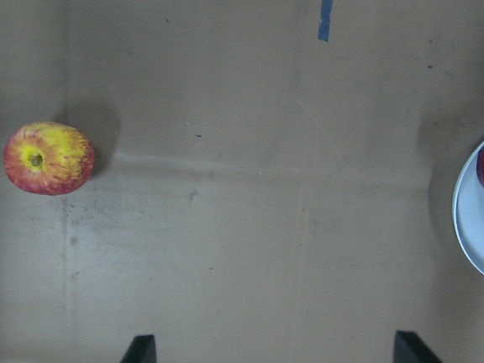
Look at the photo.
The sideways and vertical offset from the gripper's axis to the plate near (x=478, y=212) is 0.234 m right and 0.024 m up.
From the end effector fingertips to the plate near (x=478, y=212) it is 0.343 m.
